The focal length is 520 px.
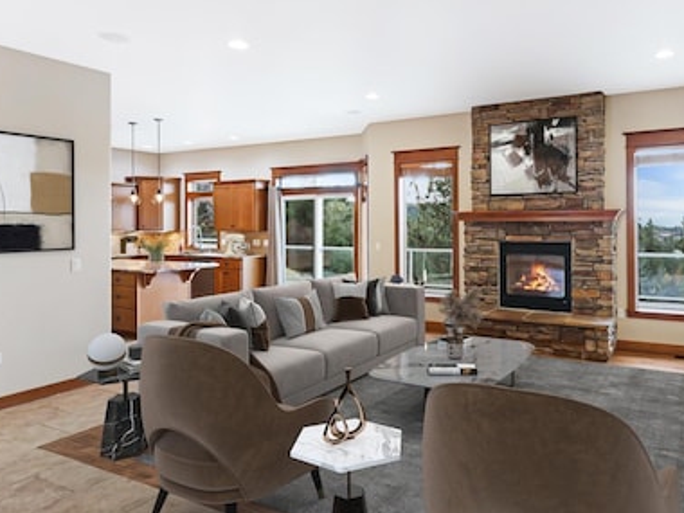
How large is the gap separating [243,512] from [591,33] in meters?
3.84

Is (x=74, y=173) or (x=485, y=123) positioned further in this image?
(x=485, y=123)

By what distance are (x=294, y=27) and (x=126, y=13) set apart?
1.09 metres

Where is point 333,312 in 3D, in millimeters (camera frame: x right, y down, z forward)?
(-37, 536, 5239)

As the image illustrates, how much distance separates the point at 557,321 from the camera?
17.2ft

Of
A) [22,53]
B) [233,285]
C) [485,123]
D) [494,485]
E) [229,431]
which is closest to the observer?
[494,485]

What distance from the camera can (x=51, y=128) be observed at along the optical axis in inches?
189

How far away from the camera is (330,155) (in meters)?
8.45

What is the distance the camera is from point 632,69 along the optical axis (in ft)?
14.2

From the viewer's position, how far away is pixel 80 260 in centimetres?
501

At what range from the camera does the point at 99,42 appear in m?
4.31

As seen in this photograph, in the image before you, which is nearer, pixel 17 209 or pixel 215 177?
pixel 17 209

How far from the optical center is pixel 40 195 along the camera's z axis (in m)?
4.75

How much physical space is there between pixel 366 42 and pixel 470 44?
0.83 metres

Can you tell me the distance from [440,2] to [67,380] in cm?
437

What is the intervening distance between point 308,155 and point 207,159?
2.34 m

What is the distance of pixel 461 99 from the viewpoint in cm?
574

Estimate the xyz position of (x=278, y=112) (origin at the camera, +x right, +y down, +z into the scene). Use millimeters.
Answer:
(-762, -1848, 6707)

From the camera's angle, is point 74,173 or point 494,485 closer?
point 494,485

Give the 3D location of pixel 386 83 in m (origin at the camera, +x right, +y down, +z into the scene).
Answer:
(0.47, -1.78, 5.18)

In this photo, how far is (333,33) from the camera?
151 inches

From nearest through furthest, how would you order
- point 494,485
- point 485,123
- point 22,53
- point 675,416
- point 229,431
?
1. point 494,485
2. point 229,431
3. point 675,416
4. point 22,53
5. point 485,123

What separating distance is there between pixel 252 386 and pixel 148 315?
480 cm
